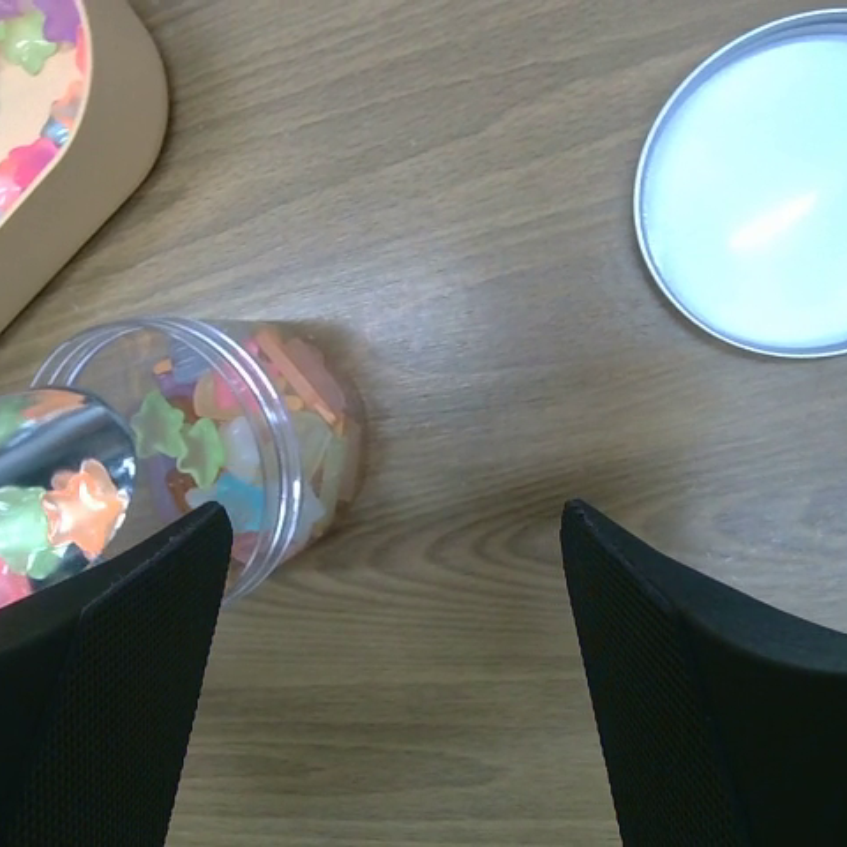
Input: Looking at the gripper, is the round silver metal lid off to its left or its right?
Output: right
Input: From the tips of the fingers, how far forward along the approach axis is the round silver metal lid?
Output: 8.4 cm
